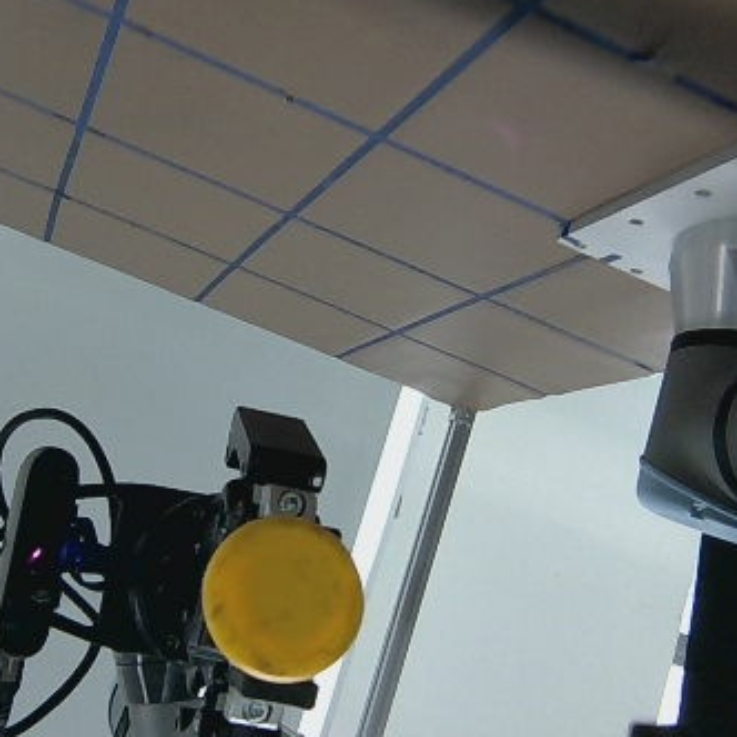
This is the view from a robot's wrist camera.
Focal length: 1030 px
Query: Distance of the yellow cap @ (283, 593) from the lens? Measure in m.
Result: Measured from the camera, the yellow cap @ (283, 593) is 0.286m away.
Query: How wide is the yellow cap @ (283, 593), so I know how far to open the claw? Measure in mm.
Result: The yellow cap @ (283, 593) has a width of 45mm.
